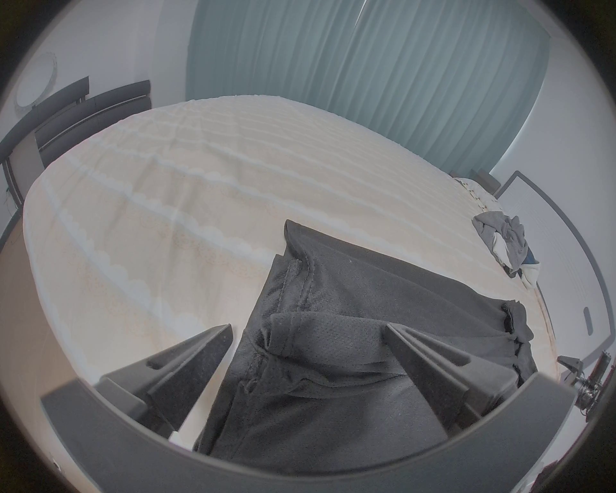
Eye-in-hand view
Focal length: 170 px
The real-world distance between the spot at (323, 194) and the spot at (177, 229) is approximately 7.1 inches.
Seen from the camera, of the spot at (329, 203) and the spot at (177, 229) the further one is the spot at (329, 203).
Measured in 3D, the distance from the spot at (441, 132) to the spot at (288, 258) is 68.4 inches.
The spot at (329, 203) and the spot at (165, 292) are 7.8 inches apart.
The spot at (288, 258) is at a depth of 5.5 inches.
